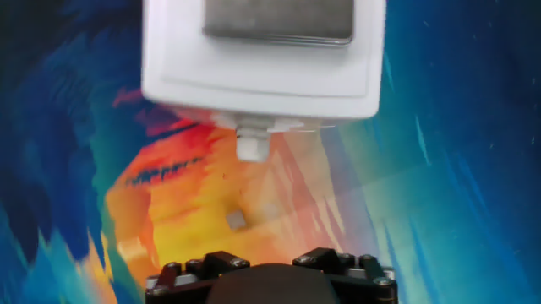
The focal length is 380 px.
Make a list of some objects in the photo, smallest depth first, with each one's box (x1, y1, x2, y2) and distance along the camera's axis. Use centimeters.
white plastic box: [142, 0, 385, 161], 27.1 cm
small gray cube: [226, 209, 246, 231], 46.1 cm

